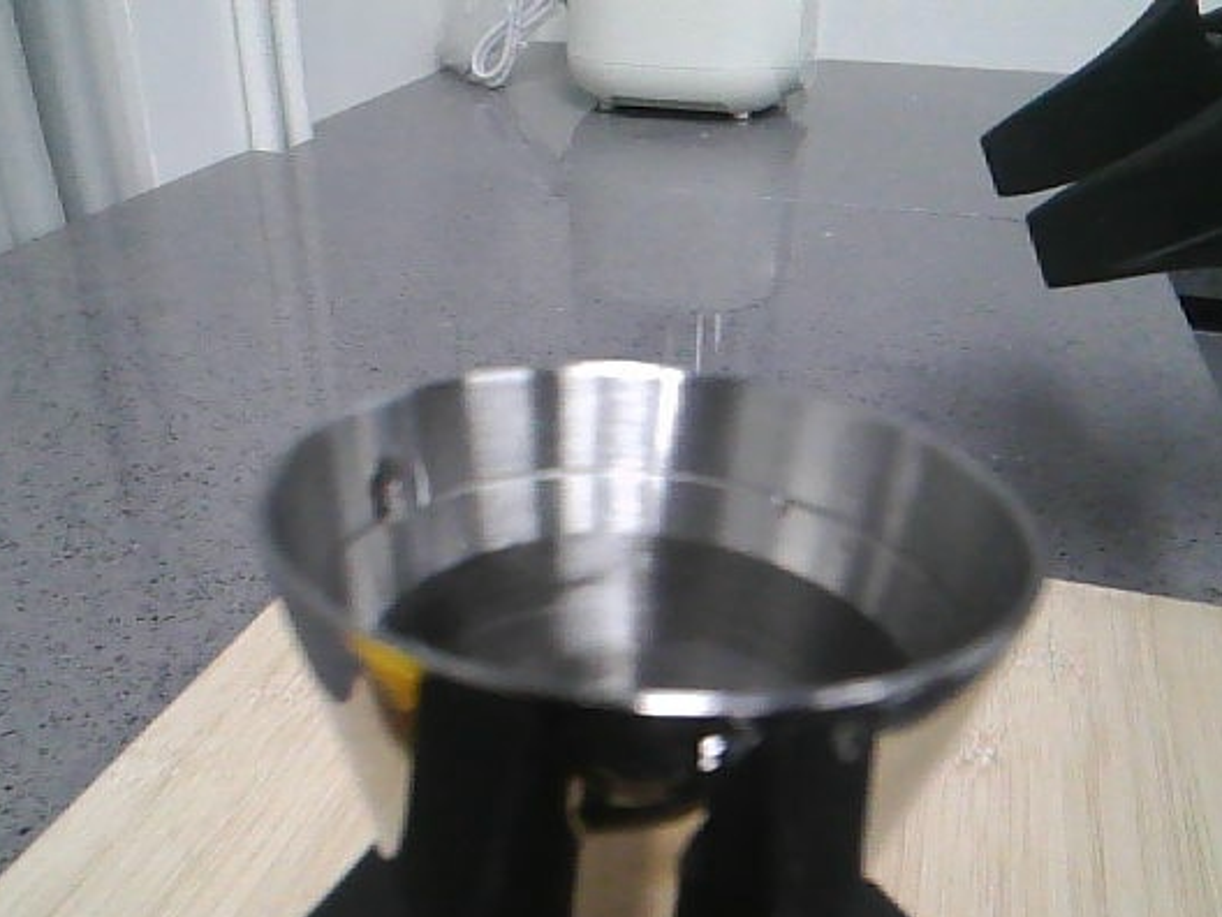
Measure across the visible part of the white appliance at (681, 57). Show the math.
True span ≈ 20.9 cm
Edges: (568, 57), (813, 57)
Apparent span = 813 - 568 = 245 px
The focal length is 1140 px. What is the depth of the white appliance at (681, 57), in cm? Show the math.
Depth = focal length × true span / apparent span = 1140 × 20.9 / 245 = 97.2 cm
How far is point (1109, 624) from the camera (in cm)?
32.3
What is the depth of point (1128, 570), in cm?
38.2
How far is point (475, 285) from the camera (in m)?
0.612
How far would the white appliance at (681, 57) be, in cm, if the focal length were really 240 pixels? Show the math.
Depth = focal length × true span / apparent span = 240 × 20.9 / 245 = 20.5 cm
